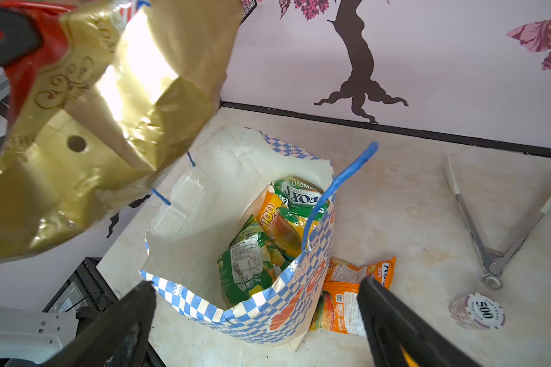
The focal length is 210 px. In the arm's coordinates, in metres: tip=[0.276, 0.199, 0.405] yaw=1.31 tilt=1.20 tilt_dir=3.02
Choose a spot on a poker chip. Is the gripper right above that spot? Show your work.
Poker chip: at (477, 312)
Going straight down, the gripper lands at: (329, 347)
Offset right in the image ≈ 0.212 m
Offset up in the image ≈ 0.032 m
Image right, in the arm's axes = (cos(yaw), sin(yaw)) = (cos(1.31), sin(1.31)) = (0.258, 0.966)
Image up, in the arm's axes = (-sin(yaw), cos(yaw)) = (-0.966, 0.258)
Move = offset right · image right + offset up · image up = 0.212 · (0.258, 0.966) + 0.032 · (-0.966, 0.258) = (0.024, 0.213) m
Goal = tip + move = (0.276, 0.199) + (0.024, 0.213) = (0.300, 0.412) m
Distance to move = √(0.024² + 0.213²) = 0.214 m
Lined up (within 0.02 m)? 0.214 ≥ 0.02, so no
